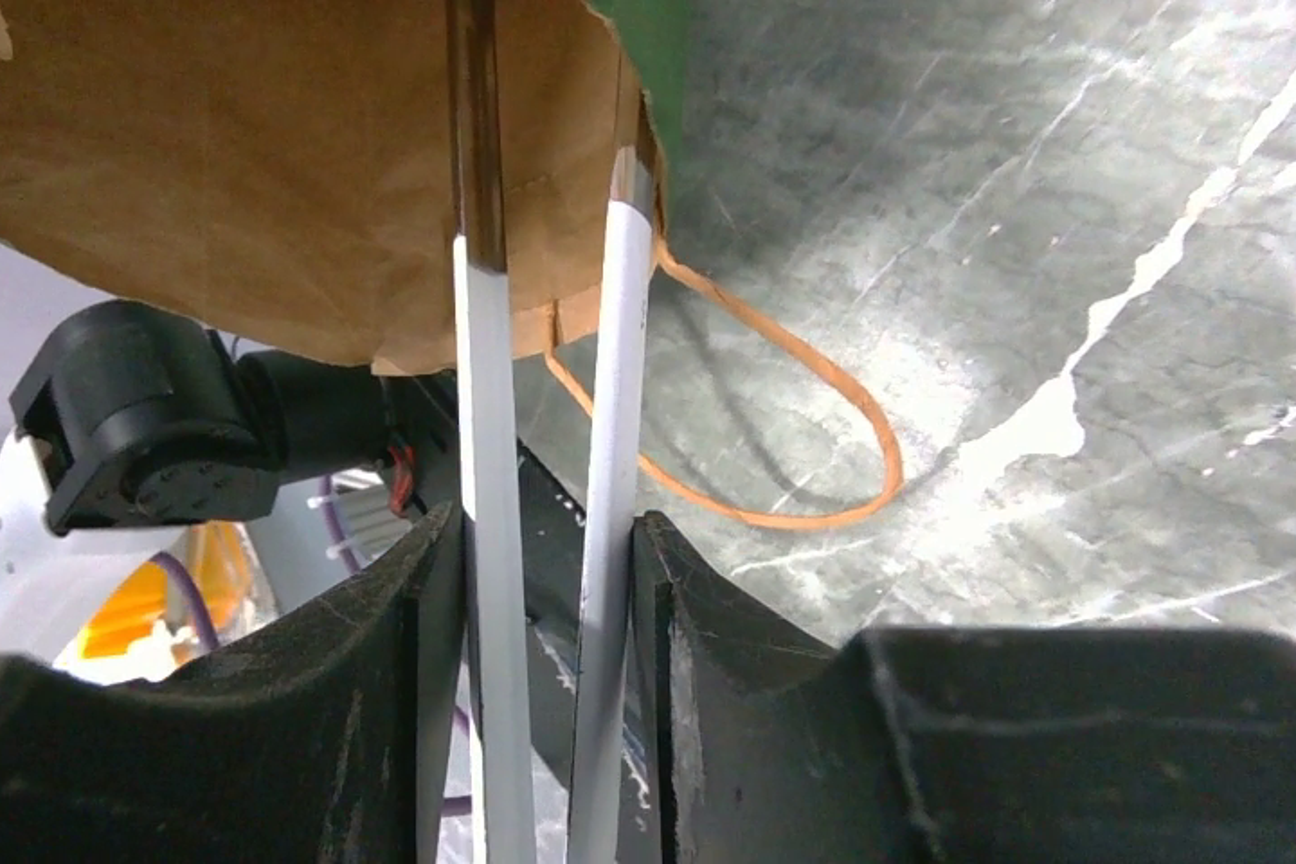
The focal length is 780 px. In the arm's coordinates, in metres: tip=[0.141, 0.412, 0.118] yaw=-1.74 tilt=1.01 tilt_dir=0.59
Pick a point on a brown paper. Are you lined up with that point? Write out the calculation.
Brown paper: at (191, 144)
Going straight down, the gripper lands at: (848, 440)
Error right in the picture ≈ -0.120 m
Error up in the picture ≈ 0.079 m
Picture right, in the arm's axes = (cos(yaw), sin(yaw)) = (cos(-1.74), sin(-1.74)) = (-0.168, -0.986)
Picture up, in the arm's axes = (-sin(yaw), cos(yaw)) = (0.986, -0.168)
Move = error right × picture right + error up × picture up = -0.120 × (-0.168, -0.986) + 0.079 × (0.986, -0.168) = (0.098, 0.105) m
Goal = tip + move = (0.141, 0.412) + (0.098, 0.105) = (0.239, 0.517) m
Distance to move = √(0.098² + 0.105²) = 0.144 m
Lined up (within 0.02 m)? 0.144 ≥ 0.02, so no
